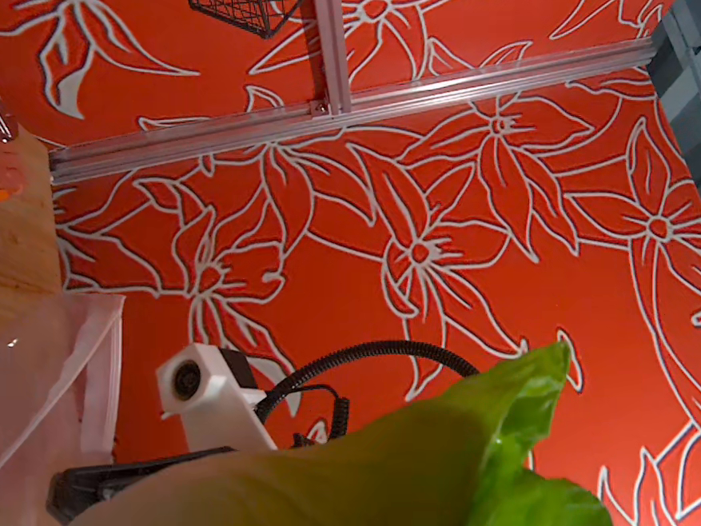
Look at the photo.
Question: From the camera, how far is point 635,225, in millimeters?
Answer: The camera is 790 mm from point 635,225.

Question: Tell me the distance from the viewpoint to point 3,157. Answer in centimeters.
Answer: It's roughly 56.0 cm from the lens.

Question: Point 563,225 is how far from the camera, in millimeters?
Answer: 798 mm or so.

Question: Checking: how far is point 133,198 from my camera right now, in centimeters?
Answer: It's 85.0 cm away.

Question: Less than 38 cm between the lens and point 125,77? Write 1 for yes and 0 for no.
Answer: 0

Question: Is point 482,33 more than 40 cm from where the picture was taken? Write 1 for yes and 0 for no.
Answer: 1

